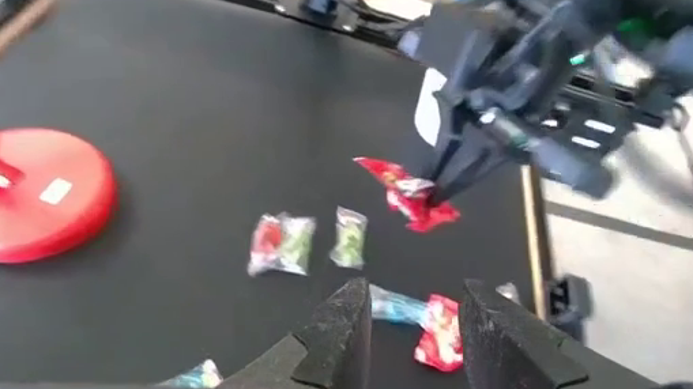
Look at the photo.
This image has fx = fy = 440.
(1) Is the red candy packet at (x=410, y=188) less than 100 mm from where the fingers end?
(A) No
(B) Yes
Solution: (A) No
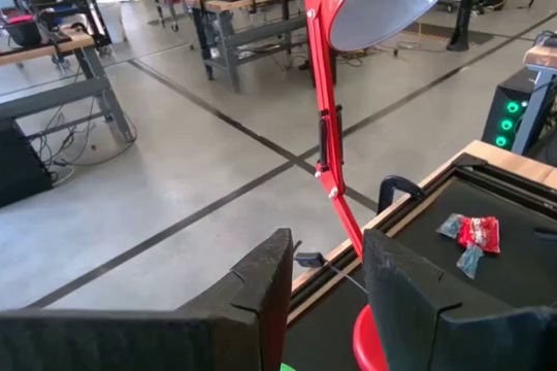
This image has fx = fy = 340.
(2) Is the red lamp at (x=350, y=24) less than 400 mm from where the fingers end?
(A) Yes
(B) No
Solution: (A) Yes
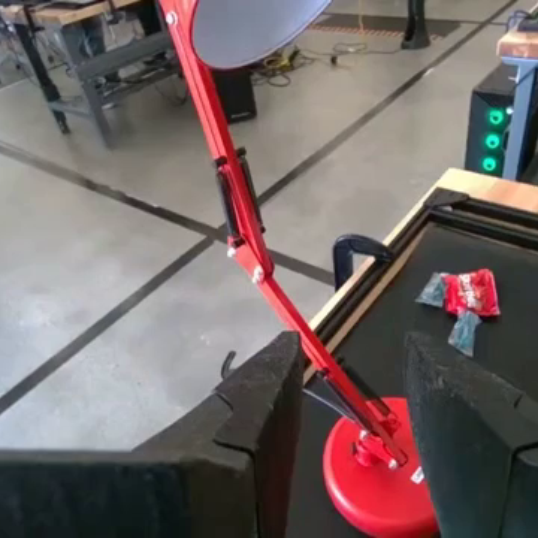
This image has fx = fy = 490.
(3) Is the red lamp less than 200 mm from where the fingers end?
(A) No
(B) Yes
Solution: (A) No
